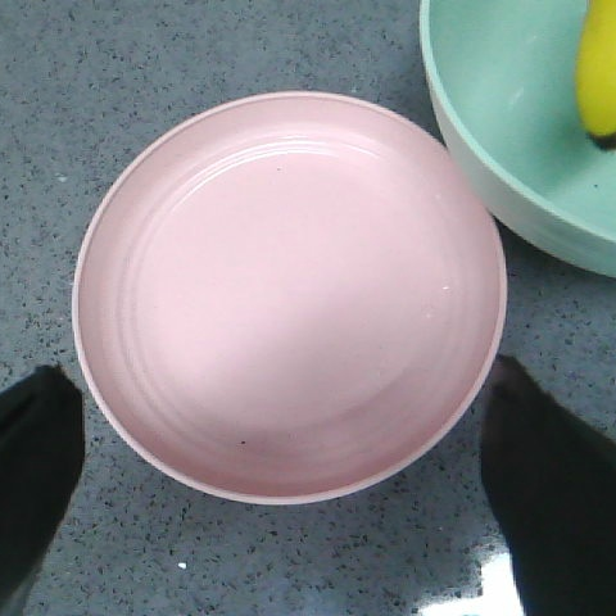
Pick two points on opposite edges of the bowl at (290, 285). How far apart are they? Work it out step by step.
Real size ≈ 19.7 cm
Opposite edges: (170, 131), (403, 467)
Apparent size = √((403 − 170)² + (467 − 131)²) = 409 px
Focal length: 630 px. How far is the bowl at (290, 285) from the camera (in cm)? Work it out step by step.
Distance = focal length × real size ÷ apparent size = 630 × 19.7 ÷ 409 = 30.3 cm
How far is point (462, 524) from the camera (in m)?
0.266
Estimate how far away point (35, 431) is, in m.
0.086
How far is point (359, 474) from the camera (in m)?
0.258
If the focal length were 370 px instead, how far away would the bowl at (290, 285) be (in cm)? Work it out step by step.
Distance = focal length × real size ÷ apparent size = 370 × 19.7 ÷ 409 = 17.8 cm
